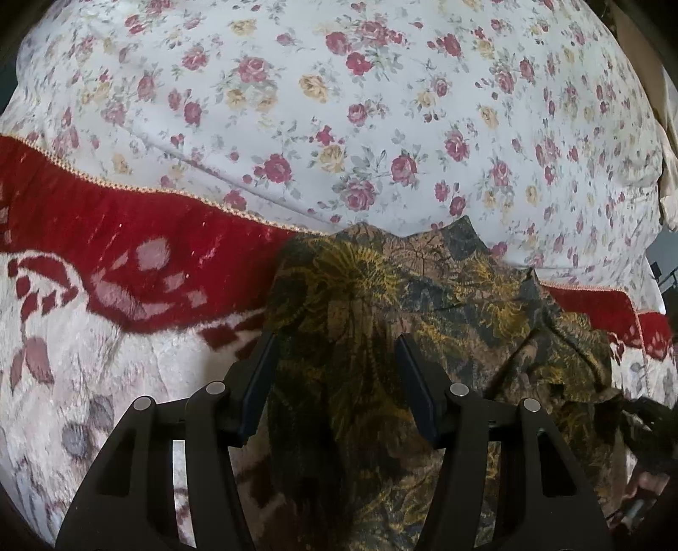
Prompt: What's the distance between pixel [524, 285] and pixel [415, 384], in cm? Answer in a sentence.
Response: The vector from pixel [524, 285] to pixel [415, 384] has a length of 28.1 cm.

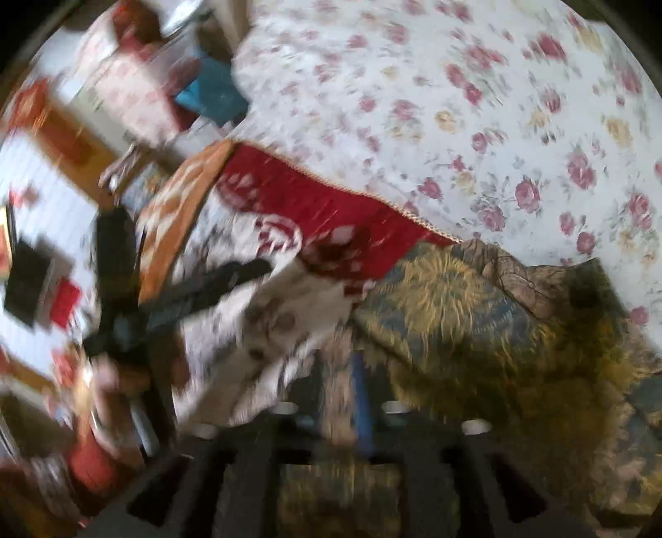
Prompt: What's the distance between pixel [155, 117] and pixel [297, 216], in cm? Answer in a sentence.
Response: The vector from pixel [155, 117] to pixel [297, 216] has a length of 131.9 cm.

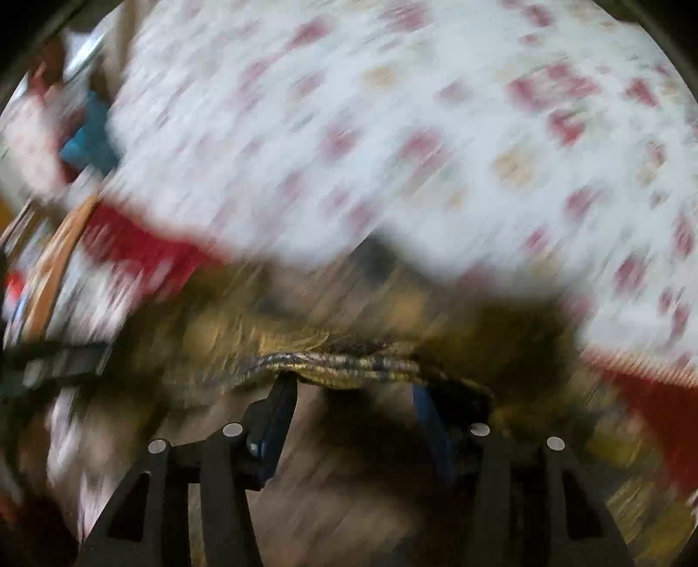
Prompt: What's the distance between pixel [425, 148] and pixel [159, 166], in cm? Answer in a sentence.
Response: The vector from pixel [425, 148] to pixel [159, 166] has a length of 38.8 cm.

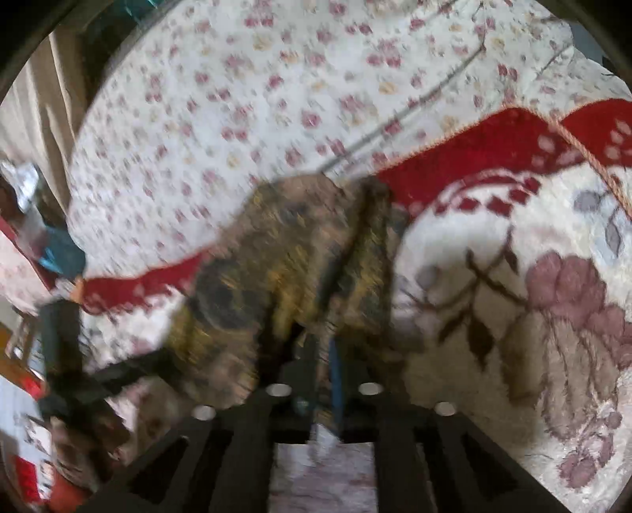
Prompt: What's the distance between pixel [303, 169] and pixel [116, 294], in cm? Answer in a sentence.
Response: The vector from pixel [303, 169] to pixel [116, 294] has a length of 63.3 cm.

